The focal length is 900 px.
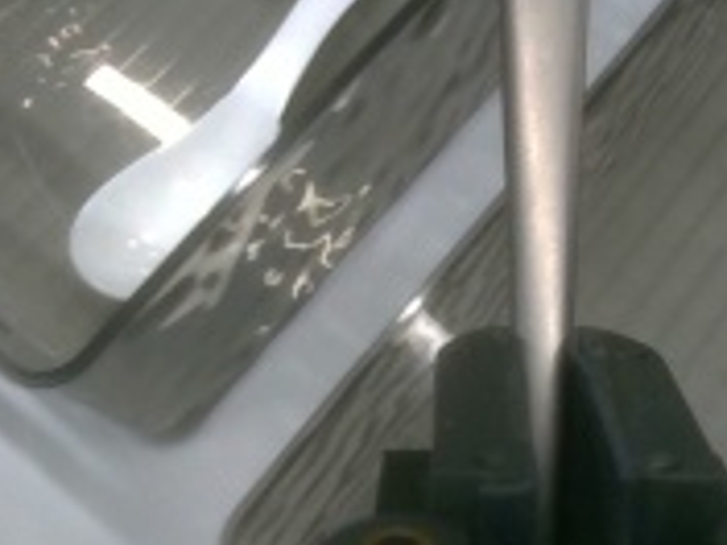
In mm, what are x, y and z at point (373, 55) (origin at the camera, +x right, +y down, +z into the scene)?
(3, -45, 191)

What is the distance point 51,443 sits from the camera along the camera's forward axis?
246 millimetres

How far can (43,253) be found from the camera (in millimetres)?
264

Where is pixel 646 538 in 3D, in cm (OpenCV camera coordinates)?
(2.2, 2.1, 6.6)

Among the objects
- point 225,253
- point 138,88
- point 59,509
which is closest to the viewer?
point 225,253

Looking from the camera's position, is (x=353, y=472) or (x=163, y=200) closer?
(x=353, y=472)

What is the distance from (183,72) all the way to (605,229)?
134 mm

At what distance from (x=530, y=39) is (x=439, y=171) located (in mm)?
175

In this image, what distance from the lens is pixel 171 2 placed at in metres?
0.290

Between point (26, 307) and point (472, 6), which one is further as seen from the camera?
point (26, 307)

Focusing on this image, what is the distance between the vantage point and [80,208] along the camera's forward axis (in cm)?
26.8

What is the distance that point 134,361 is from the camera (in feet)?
0.620

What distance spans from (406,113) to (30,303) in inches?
4.64

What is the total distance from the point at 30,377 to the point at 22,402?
87 millimetres

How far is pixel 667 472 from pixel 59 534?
206 millimetres

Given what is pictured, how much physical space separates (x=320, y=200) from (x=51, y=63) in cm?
11.7

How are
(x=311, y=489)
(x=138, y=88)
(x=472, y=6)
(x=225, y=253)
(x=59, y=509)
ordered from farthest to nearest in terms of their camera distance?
1. (x=138, y=88)
2. (x=59, y=509)
3. (x=472, y=6)
4. (x=225, y=253)
5. (x=311, y=489)

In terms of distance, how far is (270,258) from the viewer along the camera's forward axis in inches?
8.38

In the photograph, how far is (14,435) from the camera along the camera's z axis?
24.7cm

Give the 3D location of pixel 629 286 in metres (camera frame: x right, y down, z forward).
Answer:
(0.075, 0.004, 0.247)

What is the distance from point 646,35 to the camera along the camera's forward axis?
0.189 m

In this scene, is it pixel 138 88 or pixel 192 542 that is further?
pixel 138 88

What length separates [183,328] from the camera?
0.650 feet
